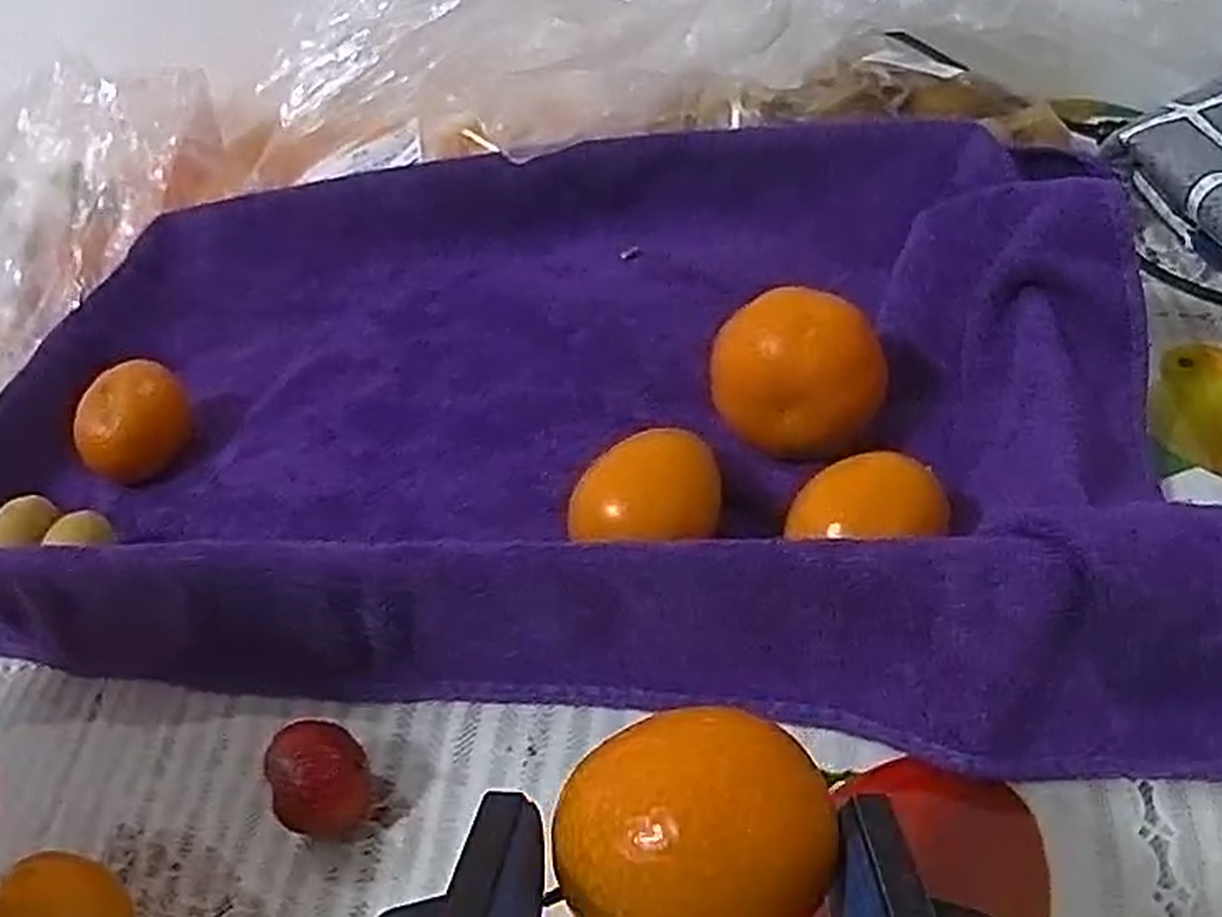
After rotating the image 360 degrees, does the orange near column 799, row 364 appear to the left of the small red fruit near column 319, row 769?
no
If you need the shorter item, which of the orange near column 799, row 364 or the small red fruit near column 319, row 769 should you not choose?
the orange
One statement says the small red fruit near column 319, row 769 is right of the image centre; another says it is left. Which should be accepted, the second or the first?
the second
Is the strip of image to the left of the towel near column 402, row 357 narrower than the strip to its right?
yes
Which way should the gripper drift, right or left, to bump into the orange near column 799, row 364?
right
